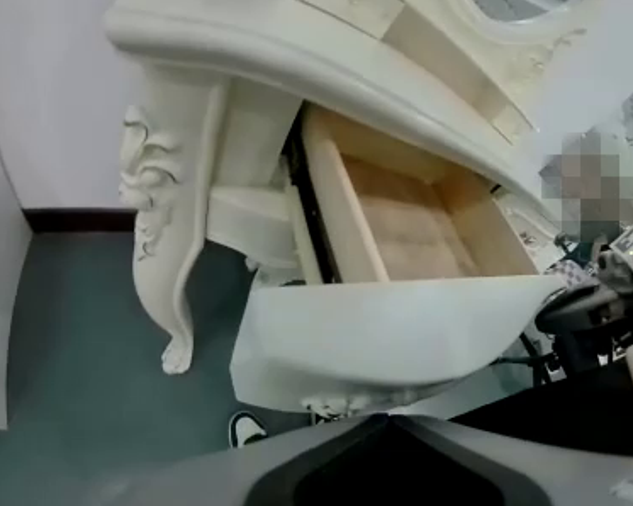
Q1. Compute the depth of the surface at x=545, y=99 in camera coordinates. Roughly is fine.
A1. 24 in, roughly.

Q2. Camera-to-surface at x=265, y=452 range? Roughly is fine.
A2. I'd estimate 3 in.

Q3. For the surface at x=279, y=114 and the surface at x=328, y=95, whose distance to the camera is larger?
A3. My answer is the surface at x=279, y=114.

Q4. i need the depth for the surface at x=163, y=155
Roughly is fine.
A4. Depth: 8 in.

